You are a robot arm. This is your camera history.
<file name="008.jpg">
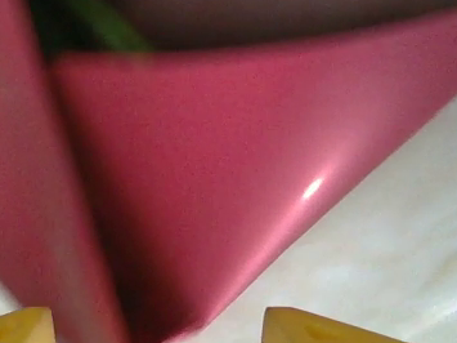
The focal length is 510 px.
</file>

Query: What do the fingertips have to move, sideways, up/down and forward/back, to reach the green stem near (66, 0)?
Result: Left: 4.0 cm / up: 3.0 cm / forward: 16.4 cm
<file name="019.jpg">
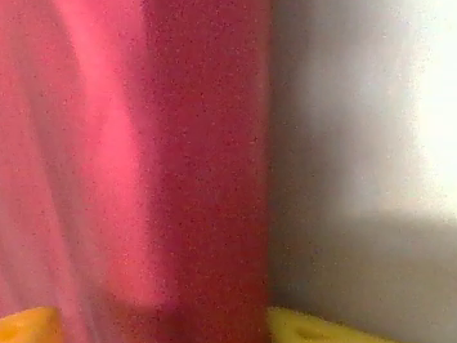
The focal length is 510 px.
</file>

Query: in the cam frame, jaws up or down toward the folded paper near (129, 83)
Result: Up
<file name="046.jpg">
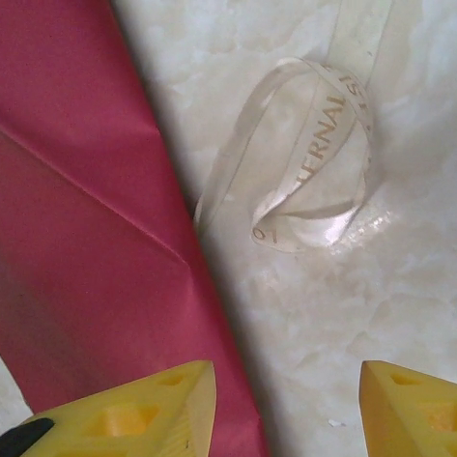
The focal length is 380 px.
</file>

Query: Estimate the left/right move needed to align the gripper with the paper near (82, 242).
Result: Left: 13.4 cm
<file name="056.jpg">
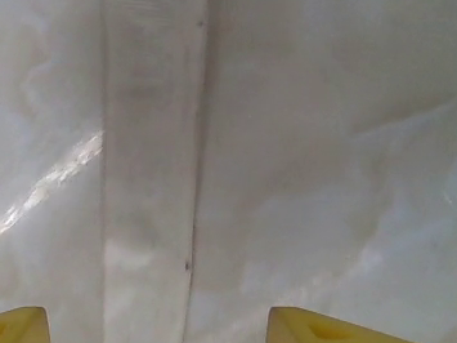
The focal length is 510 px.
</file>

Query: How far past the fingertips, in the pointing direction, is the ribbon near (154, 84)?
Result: 4.9 cm
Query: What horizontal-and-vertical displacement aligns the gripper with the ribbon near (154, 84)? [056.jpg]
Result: Left: 0.0 cm / up: 3.1 cm
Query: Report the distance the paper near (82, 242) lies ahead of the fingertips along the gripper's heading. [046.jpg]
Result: 15.5 cm
